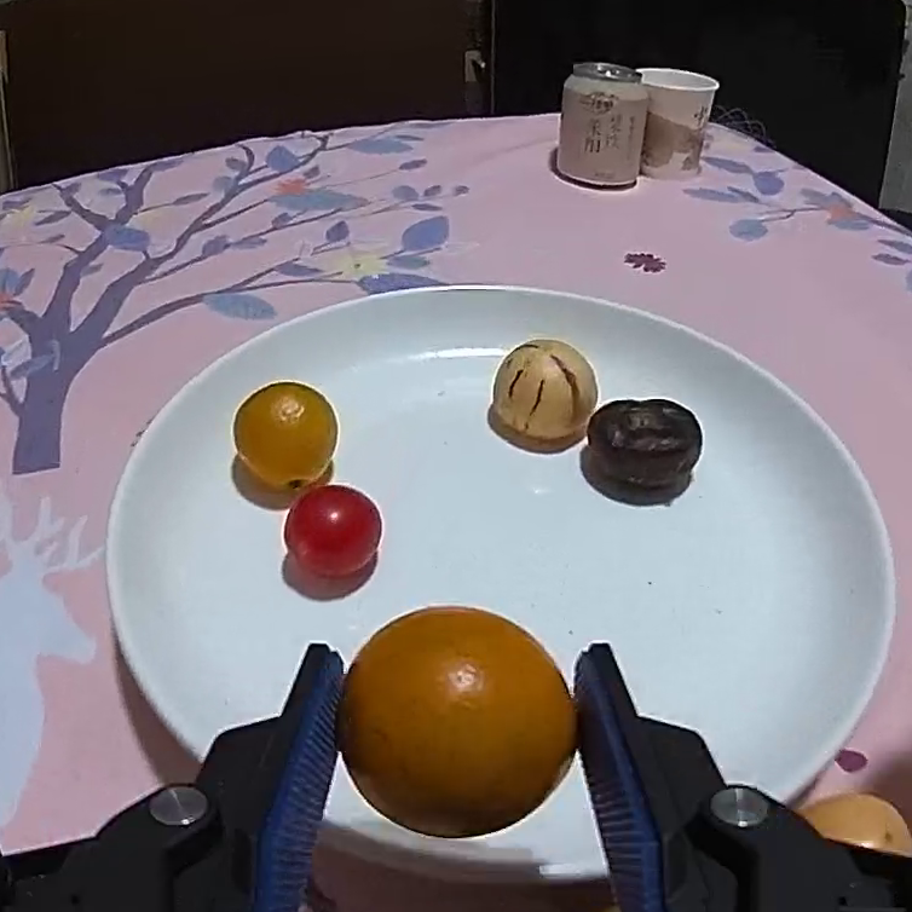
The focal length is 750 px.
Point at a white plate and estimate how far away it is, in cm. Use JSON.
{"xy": [771, 607], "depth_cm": 23.2}
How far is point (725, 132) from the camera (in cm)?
64.2
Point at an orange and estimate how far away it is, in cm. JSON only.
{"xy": [459, 722], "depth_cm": 10.1}
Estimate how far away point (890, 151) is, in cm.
149.2
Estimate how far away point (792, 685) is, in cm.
20.3
